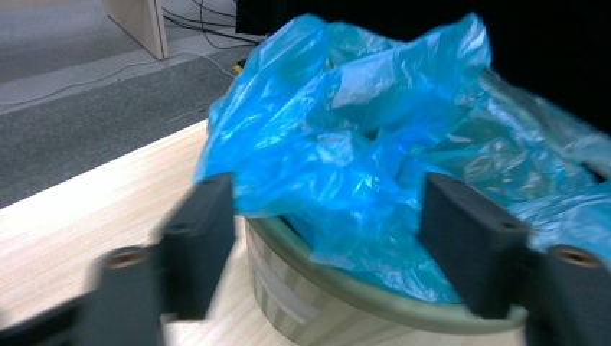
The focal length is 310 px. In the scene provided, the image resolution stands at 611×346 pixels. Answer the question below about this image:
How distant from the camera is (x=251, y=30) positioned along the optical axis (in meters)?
1.57

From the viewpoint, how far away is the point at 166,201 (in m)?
0.35

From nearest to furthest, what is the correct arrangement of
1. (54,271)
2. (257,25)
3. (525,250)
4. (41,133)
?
(525,250)
(54,271)
(41,133)
(257,25)

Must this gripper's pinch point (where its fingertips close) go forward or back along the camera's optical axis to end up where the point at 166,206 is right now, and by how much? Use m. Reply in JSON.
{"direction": "forward", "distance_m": 0.232}

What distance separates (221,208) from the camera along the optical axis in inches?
3.34

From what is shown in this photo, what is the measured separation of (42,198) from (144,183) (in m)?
0.10

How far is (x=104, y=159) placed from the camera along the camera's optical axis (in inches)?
44.49

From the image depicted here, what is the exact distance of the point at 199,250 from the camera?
7.0 cm

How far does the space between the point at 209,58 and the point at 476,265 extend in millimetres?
1797

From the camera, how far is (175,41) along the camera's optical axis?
1.70 meters

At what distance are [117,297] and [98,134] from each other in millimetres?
1387

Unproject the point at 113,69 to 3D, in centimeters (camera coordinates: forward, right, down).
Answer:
(146.5, -90.8, -48.8)

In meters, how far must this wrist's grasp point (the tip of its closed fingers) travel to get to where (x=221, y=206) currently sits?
0.04

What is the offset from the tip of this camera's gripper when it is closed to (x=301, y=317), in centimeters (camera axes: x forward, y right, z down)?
(10.6, -1.2, 9.4)

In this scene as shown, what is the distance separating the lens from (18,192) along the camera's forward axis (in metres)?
0.99

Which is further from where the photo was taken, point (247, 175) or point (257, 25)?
point (257, 25)

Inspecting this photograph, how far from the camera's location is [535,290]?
64 mm

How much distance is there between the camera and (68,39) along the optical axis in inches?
60.88

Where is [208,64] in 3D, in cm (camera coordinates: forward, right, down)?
(162.4, -50.6, -56.9)

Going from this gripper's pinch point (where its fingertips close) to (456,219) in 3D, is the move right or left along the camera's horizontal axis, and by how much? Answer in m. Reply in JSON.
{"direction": "right", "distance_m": 0.030}

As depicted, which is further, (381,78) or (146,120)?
(146,120)

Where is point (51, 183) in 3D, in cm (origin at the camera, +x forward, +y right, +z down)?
(102.8, -84.3, 3.5)

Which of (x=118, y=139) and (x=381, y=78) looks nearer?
(x=381, y=78)

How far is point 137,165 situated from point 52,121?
3.750ft

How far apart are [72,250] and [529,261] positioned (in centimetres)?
35.9

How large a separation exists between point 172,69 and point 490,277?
5.628 feet

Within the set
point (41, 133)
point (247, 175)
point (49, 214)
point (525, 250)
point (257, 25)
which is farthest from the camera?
point (257, 25)
